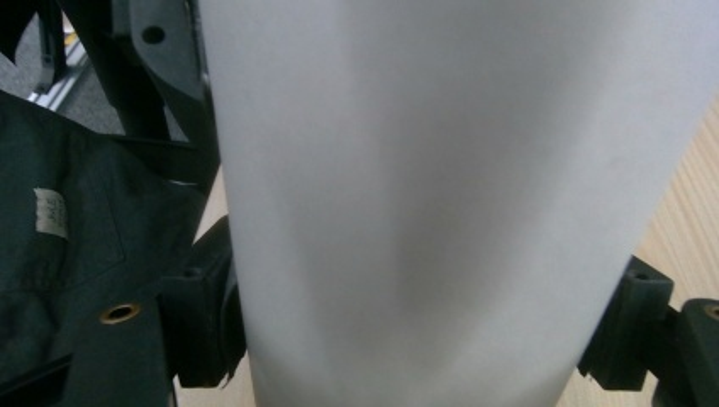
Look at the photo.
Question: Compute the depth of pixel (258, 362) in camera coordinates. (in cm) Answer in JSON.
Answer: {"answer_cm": 6.9}

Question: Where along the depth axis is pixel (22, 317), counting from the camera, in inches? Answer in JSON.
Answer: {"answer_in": 8.5}

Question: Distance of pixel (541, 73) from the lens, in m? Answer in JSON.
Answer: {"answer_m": 0.036}

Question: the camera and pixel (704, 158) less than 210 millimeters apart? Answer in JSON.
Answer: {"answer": false}

